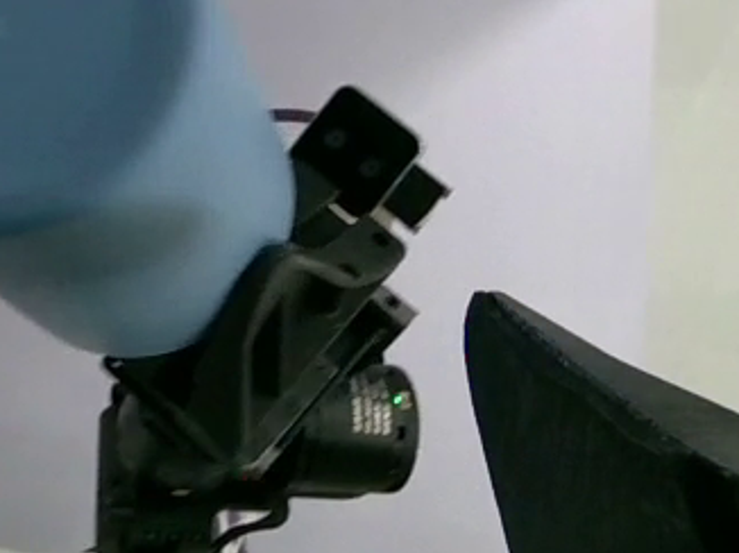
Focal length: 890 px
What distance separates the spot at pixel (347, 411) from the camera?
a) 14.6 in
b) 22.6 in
a
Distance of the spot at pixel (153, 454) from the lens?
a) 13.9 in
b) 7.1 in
a
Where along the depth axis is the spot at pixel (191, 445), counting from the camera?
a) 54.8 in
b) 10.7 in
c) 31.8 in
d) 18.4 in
b
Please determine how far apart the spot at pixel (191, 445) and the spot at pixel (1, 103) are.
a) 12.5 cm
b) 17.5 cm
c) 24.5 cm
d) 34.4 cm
b
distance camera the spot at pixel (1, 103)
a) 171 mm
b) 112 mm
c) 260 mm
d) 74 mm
b
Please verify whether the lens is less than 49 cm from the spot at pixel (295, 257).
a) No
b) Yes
b
